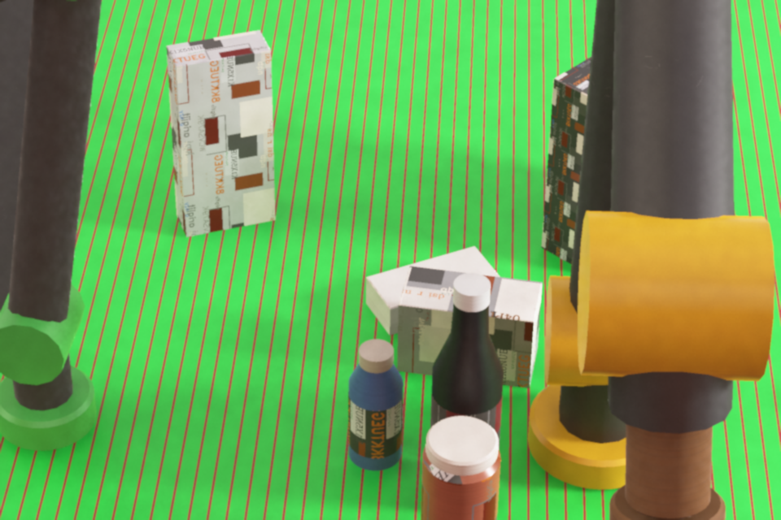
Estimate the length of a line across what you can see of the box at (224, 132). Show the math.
True span: about 9.9 cm
Edge pixels: (171, 136), (272, 130)
Apparent span = sqrt((272 - 171)^2 + (136 - 130)^2) = 101 px
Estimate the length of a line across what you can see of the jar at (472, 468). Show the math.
True span: about 6.3 cm
Edge pixels: (422, 467), (500, 469)
Apparent span = sqrt((500 - 422)^2 + (469 - 467)^2) = 78 px
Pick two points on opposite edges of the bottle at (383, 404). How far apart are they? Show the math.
True span: about 4.7 cm
Edge pixels: (348, 404), (402, 404)
Apparent span = 402 - 348 = 54 px
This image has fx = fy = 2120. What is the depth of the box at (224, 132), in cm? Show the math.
Distance from the camera = focal length * true span / apparent span = 2120 * 9.9 / 101 = 207.8 cm
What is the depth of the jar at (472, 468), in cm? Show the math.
Distance from the camera = focal length * true span / apparent span = 2120 * 6.3 / 78 = 171.2 cm
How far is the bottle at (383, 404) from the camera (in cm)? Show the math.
Distance from the camera = focal length * true span / apparent span = 2120 * 4.7 / 54 = 184.5 cm
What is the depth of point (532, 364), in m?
1.970
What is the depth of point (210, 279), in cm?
209.1
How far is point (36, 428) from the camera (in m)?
1.874
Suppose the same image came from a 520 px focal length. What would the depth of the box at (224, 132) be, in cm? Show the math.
Distance from the camera = focal length * true span / apparent span = 520 * 9.9 / 101 = 51.0 cm
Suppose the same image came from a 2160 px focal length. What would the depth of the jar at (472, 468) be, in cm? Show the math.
Distance from the camera = focal length * true span / apparent span = 2160 * 6.3 / 78 = 174.5 cm
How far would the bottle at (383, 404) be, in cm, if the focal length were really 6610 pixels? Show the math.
Distance from the camera = focal length * true span / apparent span = 6610 * 4.7 / 54 = 575.3 cm
